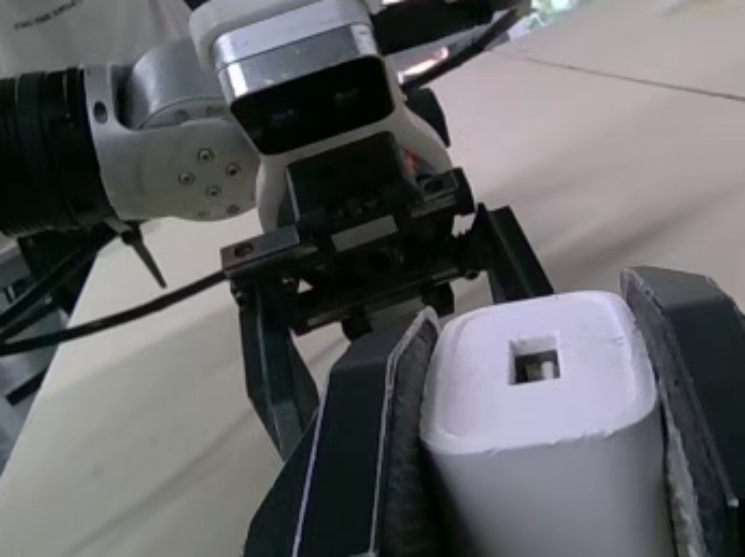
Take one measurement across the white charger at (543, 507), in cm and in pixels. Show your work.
True span ≈ 1.9 cm
Edges: (454, 522), (664, 487)
Span in pixels = √((664 − 454)² + (522 − 487)²) = 213 px
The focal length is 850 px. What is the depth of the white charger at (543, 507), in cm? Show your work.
Distance from the camera = focal length × true span ÷ span in pixels = 850 × 1.9 ÷ 213 = 7.6 cm
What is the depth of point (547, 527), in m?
0.073
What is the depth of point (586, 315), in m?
0.089
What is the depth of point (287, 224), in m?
0.243
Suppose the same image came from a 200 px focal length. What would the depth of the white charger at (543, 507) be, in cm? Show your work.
Distance from the camera = focal length × true span ÷ span in pixels = 200 × 1.9 ÷ 213 = 1.8 cm
